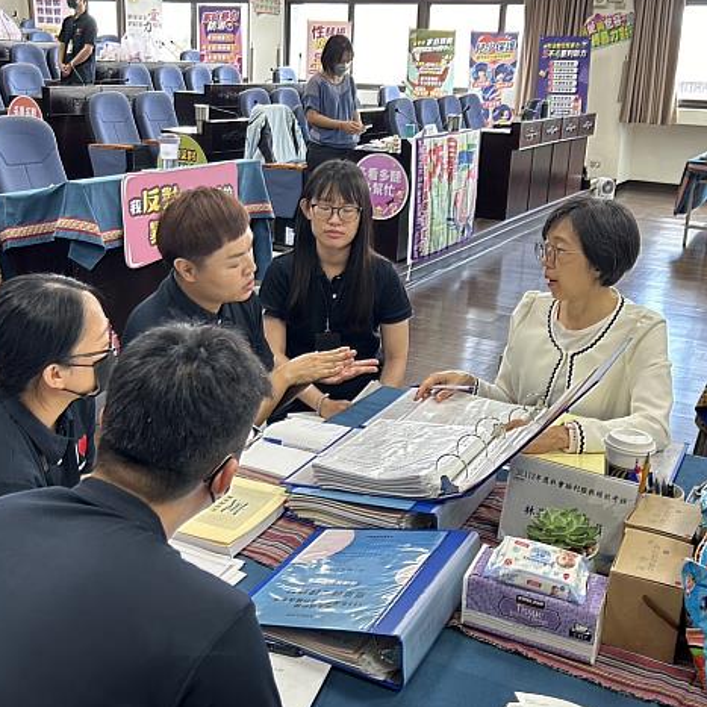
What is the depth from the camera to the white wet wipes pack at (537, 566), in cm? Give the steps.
Edge pixels: (490, 555), (588, 581)
True size parallel to the image plane ≈ 13.4 cm
Size in the image = √((588 − 490)² + (581 − 555)²) = 101 px
Focal length ≈ 840 px
Depth = focal length × true size / size in the image = 840 × 13.4 / 101 = 111.4 cm
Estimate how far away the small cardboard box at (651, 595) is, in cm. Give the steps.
Edge pixels: (654, 533), (637, 655)
True size parallel to the image plane ≈ 15.9 cm
Size in the image = √((654 − 637)² + (655 − 533)²) = 123 px
Depth = focal length × true size / size in the image = 840 × 15.9 / 123 = 108.6 cm
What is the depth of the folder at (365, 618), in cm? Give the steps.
Edge pixels: (251, 596), (461, 596)
True size parallel to the image plane ≈ 27.2 cm
Size in the image = 461 − 251 = 210 px
Depth = focal length × true size / size in the image = 840 × 27.2 / 210 = 108.8 cm
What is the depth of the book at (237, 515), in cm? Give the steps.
Edge pixels: (173, 538), (285, 491)
True size parallel to the image plane ≈ 19.1 cm
Size in the image = √((285 − 173)² + (538 − 491)²) = 121 px
Depth = focal length × true size / size in the image = 840 × 19.1 / 121 = 132.6 cm
